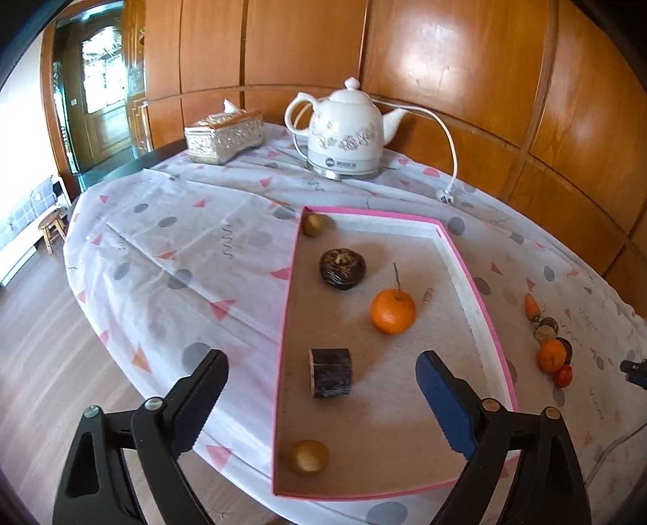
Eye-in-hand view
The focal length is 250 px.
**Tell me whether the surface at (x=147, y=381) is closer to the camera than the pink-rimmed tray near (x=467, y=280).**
Yes

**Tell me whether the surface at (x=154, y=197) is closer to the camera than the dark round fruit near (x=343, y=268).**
No

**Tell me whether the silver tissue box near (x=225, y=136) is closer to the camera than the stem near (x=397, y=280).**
No

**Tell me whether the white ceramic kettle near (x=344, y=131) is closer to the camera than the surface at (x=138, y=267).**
No

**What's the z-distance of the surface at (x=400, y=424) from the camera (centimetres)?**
16.1 centimetres

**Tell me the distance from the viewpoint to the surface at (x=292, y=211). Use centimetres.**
34.7 centimetres

